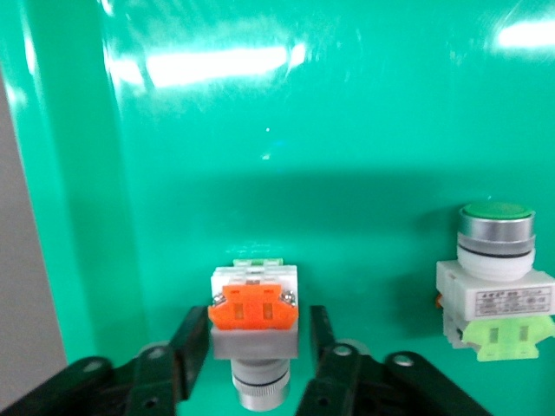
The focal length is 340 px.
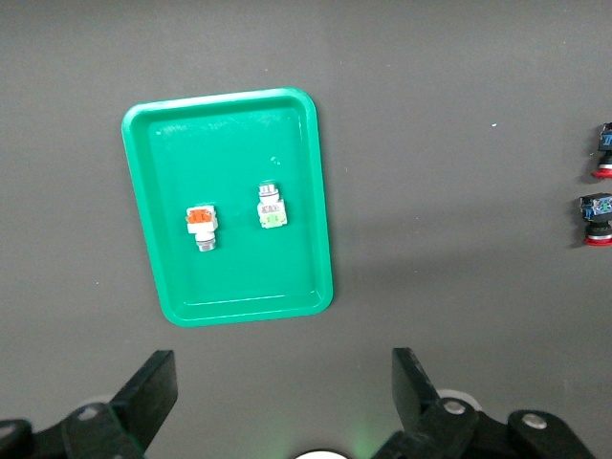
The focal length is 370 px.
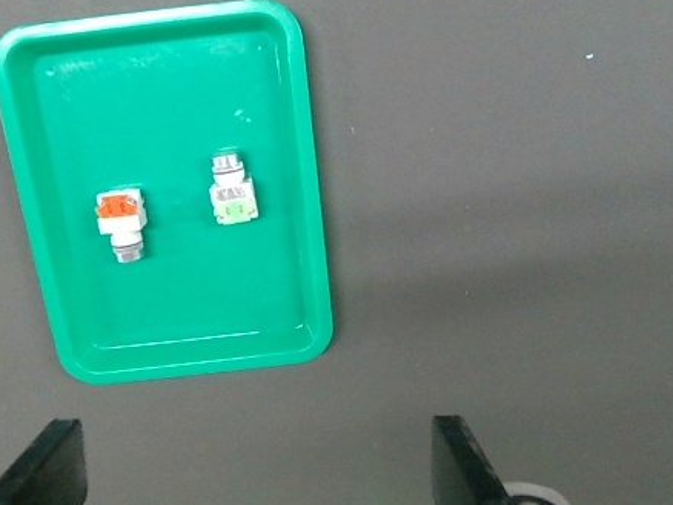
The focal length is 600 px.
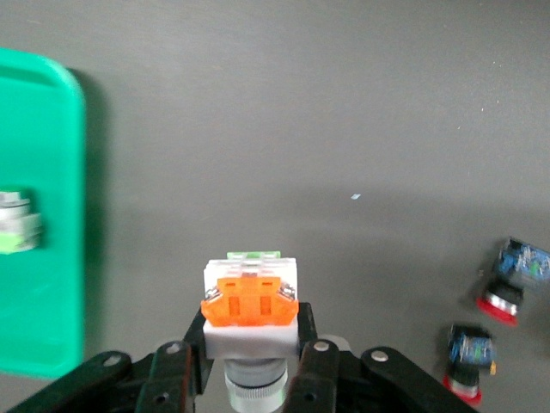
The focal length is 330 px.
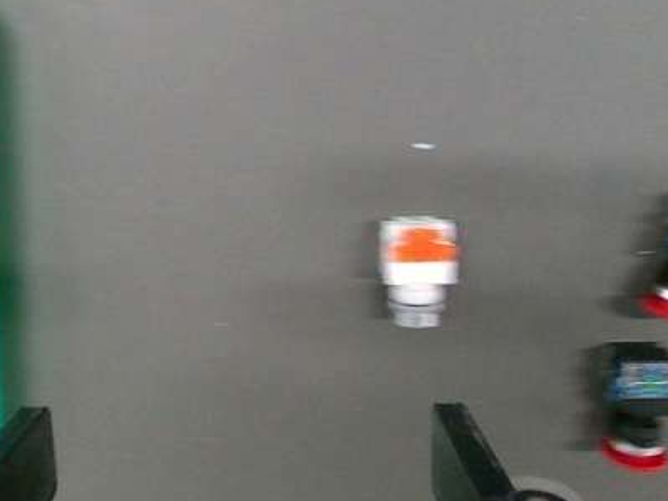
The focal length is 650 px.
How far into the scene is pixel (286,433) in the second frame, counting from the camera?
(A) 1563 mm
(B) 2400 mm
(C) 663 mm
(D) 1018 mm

(C)

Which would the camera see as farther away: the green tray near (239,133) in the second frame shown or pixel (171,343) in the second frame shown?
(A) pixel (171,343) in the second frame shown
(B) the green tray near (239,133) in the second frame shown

(A)

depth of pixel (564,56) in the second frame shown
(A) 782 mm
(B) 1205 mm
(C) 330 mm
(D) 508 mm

(D)

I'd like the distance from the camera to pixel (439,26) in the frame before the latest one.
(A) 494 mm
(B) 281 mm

(B)

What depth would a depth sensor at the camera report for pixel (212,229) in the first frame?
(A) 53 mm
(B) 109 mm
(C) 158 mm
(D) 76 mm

(C)

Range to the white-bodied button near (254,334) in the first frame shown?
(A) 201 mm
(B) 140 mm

(B)

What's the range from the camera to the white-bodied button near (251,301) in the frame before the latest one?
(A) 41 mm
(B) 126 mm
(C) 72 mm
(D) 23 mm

(B)

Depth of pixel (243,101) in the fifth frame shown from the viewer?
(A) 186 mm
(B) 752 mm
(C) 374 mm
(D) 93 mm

(C)

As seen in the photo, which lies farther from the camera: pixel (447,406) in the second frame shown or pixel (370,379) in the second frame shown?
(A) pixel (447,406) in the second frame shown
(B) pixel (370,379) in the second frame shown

(B)

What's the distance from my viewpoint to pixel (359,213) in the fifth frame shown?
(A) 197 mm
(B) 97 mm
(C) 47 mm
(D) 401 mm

(D)

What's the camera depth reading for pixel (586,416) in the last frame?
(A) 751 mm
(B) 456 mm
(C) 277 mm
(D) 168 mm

(B)

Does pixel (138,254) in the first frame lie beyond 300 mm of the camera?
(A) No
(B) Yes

(A)

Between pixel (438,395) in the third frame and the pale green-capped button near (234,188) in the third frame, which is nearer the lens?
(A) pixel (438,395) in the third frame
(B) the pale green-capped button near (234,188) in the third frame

(B)

